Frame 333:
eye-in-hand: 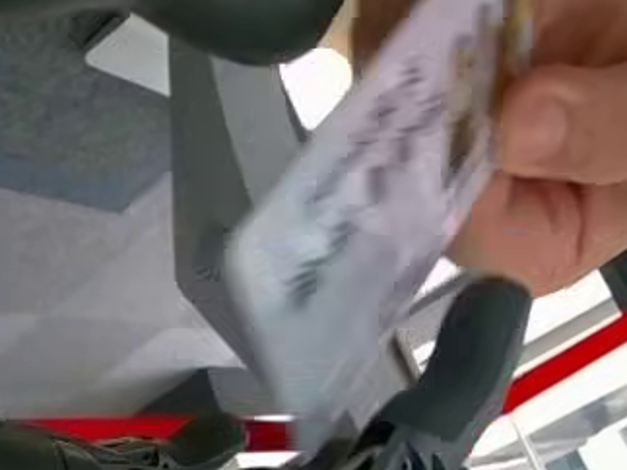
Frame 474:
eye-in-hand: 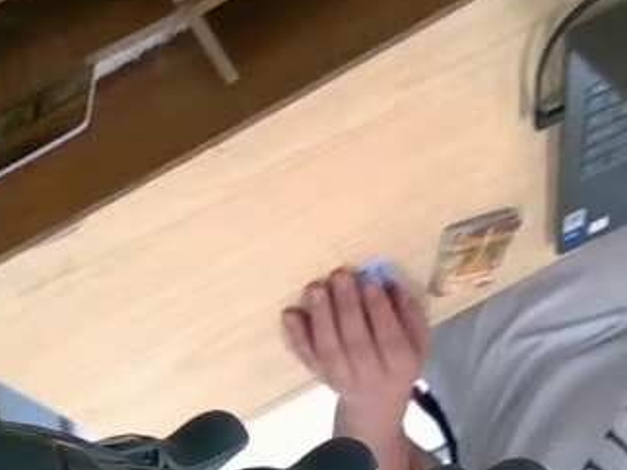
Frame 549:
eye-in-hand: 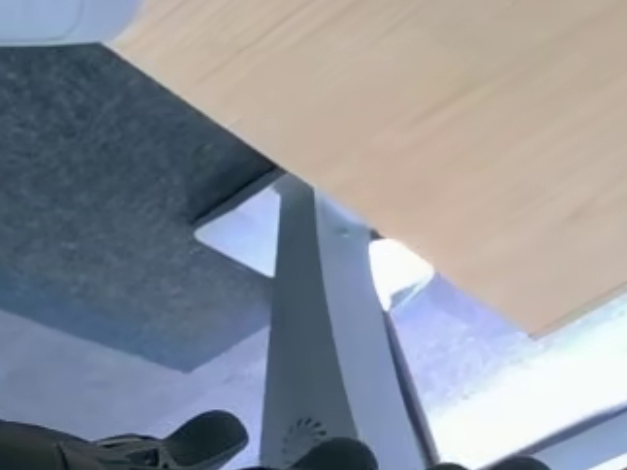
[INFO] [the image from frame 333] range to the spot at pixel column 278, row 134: 1.52 m.
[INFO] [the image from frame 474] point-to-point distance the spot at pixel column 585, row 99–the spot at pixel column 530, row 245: 0.18 m.
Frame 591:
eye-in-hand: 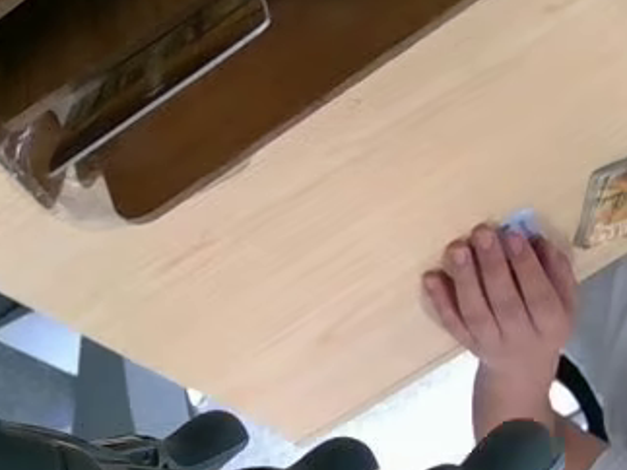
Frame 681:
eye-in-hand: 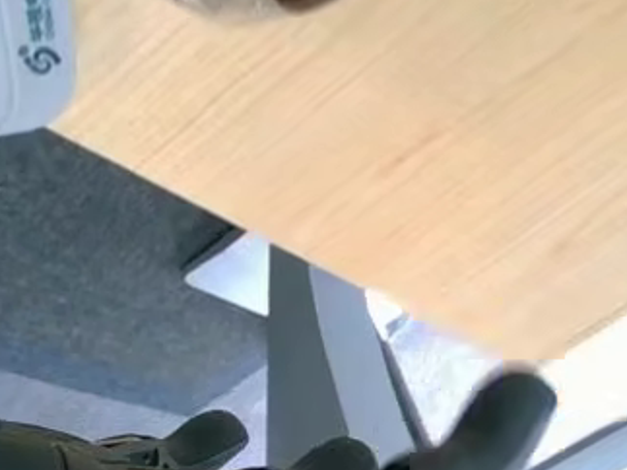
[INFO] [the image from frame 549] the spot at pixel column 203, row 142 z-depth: 1.46 m.
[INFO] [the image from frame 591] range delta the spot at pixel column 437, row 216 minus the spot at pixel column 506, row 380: -0.12 m.
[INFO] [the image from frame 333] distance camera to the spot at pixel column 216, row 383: 3.24 m.
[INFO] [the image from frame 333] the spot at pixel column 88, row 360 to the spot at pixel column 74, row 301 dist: 0.44 m.
